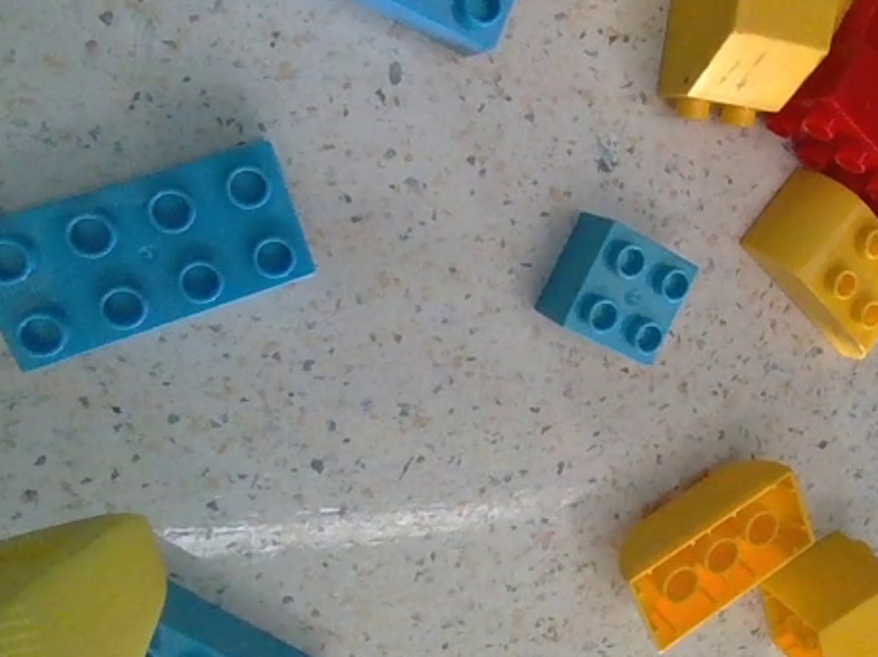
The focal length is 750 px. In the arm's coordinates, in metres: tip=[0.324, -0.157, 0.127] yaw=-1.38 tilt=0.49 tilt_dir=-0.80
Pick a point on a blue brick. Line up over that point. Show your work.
Blue brick: at (81, 273)
Going straight down, the gripper lands at: (354, 332)
Offset right in the image ≈ -0.058 m
Offset up in the image ≈ 0.025 m
Image right, in the arm's axes = (cos(yaw), sin(yaw)) = (cos(-1.38), sin(-1.38)) = (0.190, -0.982)
Image up, in the arm's axes = (-sin(yaw), cos(yaw)) = (0.982, 0.190)
Move = offset right · image right + offset up · image up = -0.058 · (0.190, -0.982) + 0.025 · (0.982, 0.190) = (0.014, 0.062) m
Target = tip + move = (0.324, -0.157) + (0.014, 0.062) = (0.338, -0.095) m
Length of the move = √(0.014² + 0.062²) = 0.064 m
Lined up before moving (within 0.02 m)? 0.064 ≥ 0.02, so no
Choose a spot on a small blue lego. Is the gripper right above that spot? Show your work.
Small blue lego: at (615, 289)
Going straight down, the gripper lands at: (354, 332)
Offset right in the image ≈ 0.066 m
Offset up in the image ≈ 0.011 m
Image right, in the arm's axes = (cos(yaw), sin(yaw)) = (cos(-1.38), sin(-1.38)) = (0.190, -0.982)
Image up, in the arm's axes = (-sin(yaw), cos(yaw)) = (0.982, 0.190)
Move = offset right · image right + offset up · image up = 0.066 · (0.190, -0.982) + 0.011 · (0.982, 0.190) = (0.023, -0.063) m
Target = tip + move = (0.324, -0.157) + (0.023, -0.063) = (0.347, -0.220) m
Length of the move = √(0.023² + (-0.063)²) = 0.067 m
Lined up (within 0.02 m)? 0.067 ≥ 0.02, so no
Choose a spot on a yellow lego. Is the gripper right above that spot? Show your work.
Yellow lego: at (717, 538)
Going straight down, the gripper lands at: (354, 332)
Offset right in the image ≈ 0.104 m
Offset up in the image ≈ -0.073 m
Image right, in the arm's axes = (cos(yaw), sin(yaw)) = (cos(-1.38), sin(-1.38)) = (0.190, -0.982)
Image up, in the arm's axes = (-sin(yaw), cos(yaw)) = (0.982, 0.190)
Move = offset right · image right + offset up · image up = 0.104 · (0.190, -0.982) + (-0.073) · (0.982, 0.190) = (-0.052, -0.116) m
Target = tip + move = (0.324, -0.157) + (-0.052, -0.116) = (0.272, -0.273) m
Length of the move = √((-0.052)² + (-0.116)²) = 0.127 m
Lined up (within 0.02 m)? 0.127 ≥ 0.02, so no
